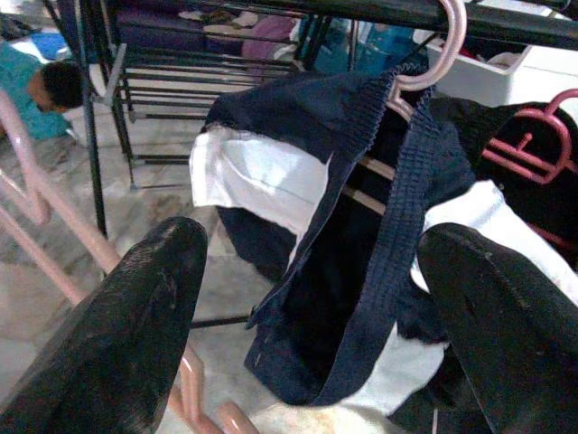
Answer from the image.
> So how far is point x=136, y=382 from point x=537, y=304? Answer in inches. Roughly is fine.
Around 3 in, point to point.
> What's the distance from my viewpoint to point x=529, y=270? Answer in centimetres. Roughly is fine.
Looks like 7 cm.
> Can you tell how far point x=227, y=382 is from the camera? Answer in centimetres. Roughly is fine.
The camera is 71 cm from point x=227, y=382.
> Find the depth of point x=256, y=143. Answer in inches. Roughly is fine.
That's 15 in.
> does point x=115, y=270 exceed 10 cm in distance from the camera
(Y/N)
N
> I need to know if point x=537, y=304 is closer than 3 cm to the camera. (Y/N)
N
